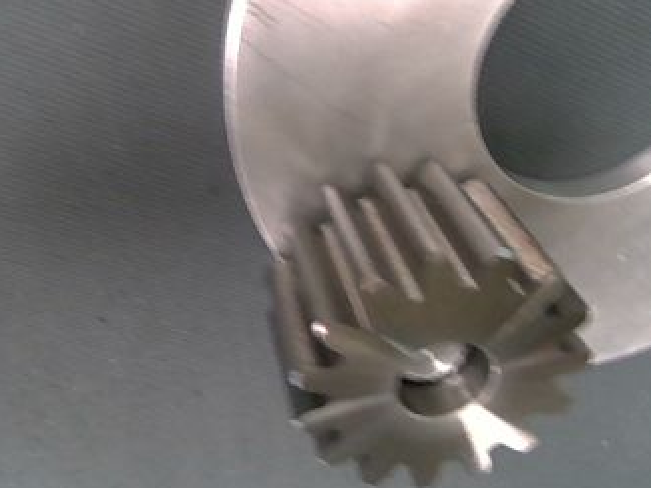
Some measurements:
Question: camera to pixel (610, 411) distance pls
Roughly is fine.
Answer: ~20cm

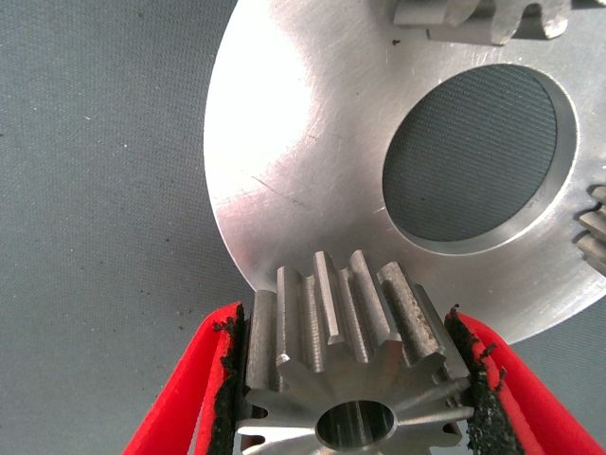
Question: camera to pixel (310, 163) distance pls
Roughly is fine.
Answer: ~9cm

